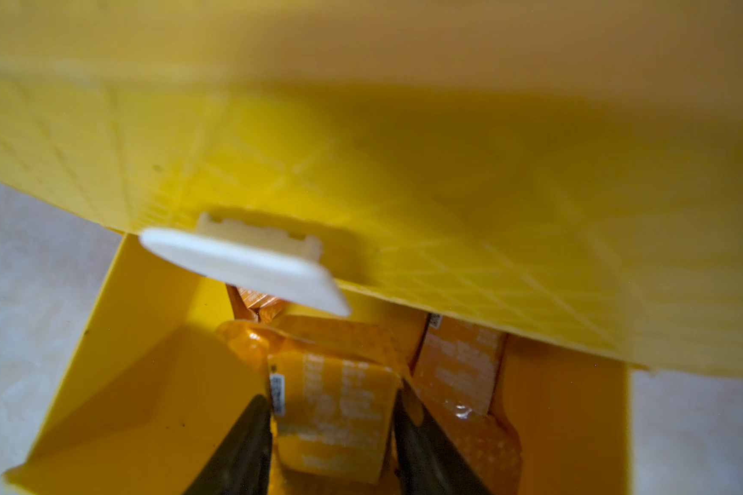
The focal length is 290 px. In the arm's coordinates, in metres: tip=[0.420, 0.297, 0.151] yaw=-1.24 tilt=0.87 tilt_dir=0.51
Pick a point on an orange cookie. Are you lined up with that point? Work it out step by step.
Orange cookie: pixel (332, 415)
Spot straight below the gripper: (334, 409)
Error right in the image ≈ 0.004 m
Error up in the image ≈ 0.000 m
Image right, in the arm's axes = (cos(yaw), sin(yaw)) = (cos(-1.24), sin(-1.24)) = (0.325, -0.946)
Image up, in the arm's axes = (-sin(yaw), cos(yaw)) = (0.946, 0.325)
Move = error right · image right + error up · image up = 0.004 · (0.325, -0.946) + 0.000 · (0.946, 0.325) = (0.001, -0.004) m
Target = tip + move = (0.420, 0.297) + (0.001, -0.004) = (0.421, 0.293) m
Distance to move = √(0.001² + (-0.004)²) = 0.004 m
Lined up (within 0.02 m)? 0.004 < 0.02, so yes
